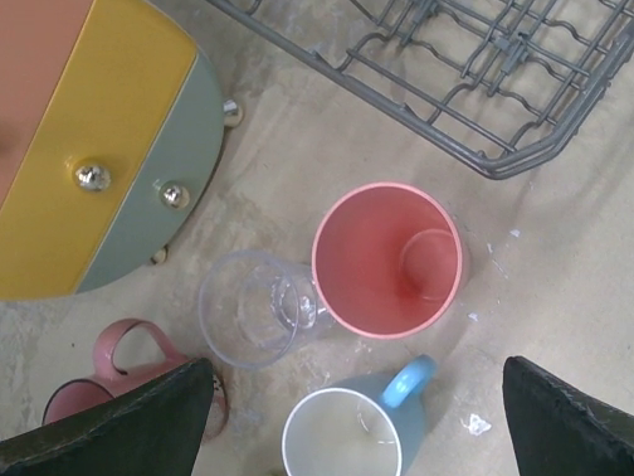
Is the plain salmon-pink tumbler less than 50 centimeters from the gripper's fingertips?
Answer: Yes
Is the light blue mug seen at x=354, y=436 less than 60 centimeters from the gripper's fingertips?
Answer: Yes
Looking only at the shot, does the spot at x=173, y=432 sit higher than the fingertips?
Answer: No
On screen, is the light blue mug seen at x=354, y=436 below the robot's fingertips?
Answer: Yes
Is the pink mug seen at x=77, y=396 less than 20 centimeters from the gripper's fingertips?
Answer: No
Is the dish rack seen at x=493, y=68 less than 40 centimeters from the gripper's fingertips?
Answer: Yes
